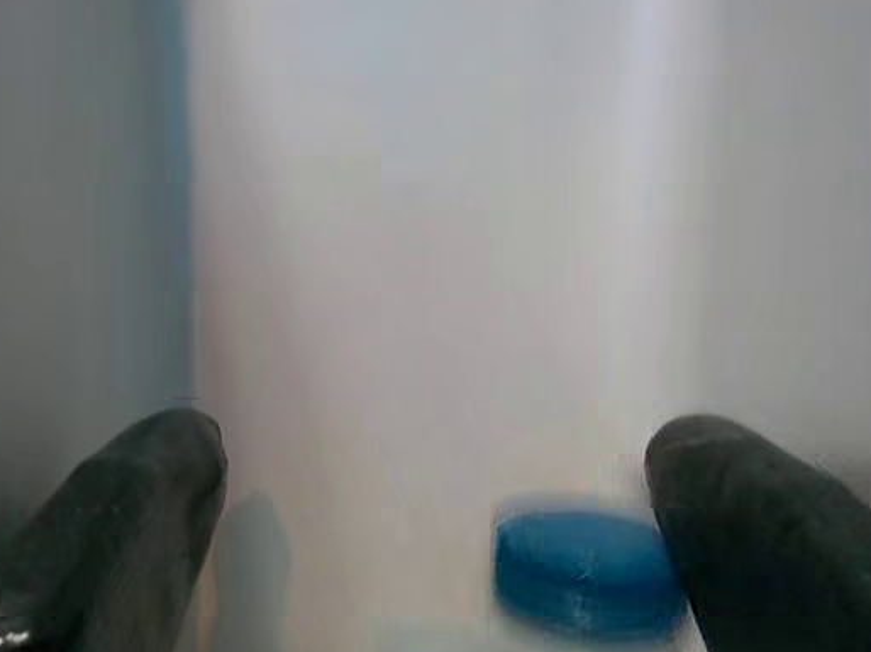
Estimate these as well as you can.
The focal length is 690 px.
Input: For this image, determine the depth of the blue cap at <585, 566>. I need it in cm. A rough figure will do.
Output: 9 centimeters
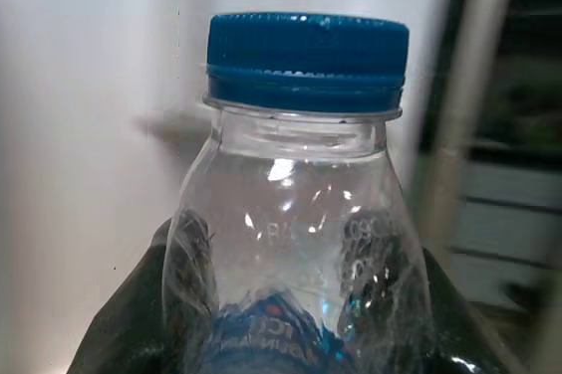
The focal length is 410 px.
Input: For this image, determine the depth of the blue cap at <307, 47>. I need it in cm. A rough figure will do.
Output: 6 centimeters
